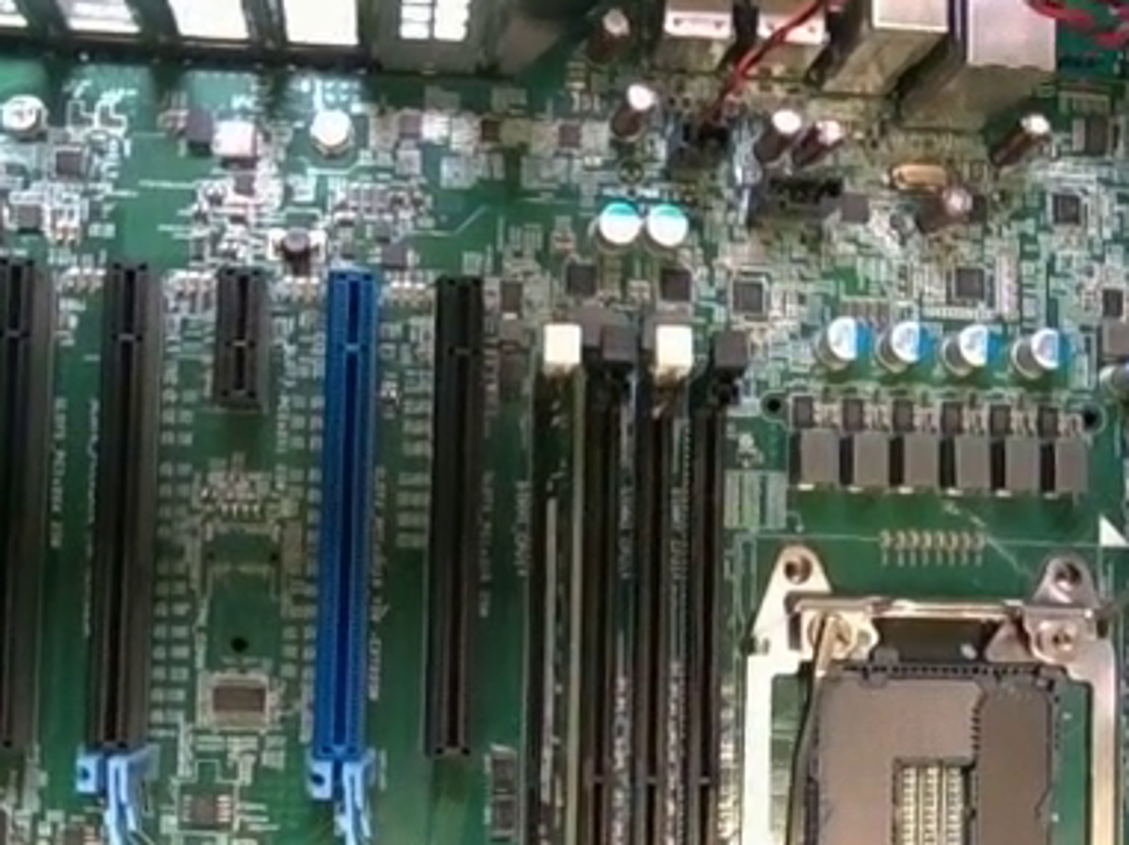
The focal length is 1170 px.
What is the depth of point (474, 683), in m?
0.223
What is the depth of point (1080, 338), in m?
0.237
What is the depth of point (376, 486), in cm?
22.4
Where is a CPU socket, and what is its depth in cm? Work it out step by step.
Location: (926, 805)
Edge pixels: (734, 785), (1118, 802)
Apparent span = sqrt((1118 - 734)**2 + (802 - 785)**2) = 384 px
Actual span ~ 7.9 cm
Distance = focal length * actual span / apparent span = 1170 * 7.9 / 384 = 24.1 cm
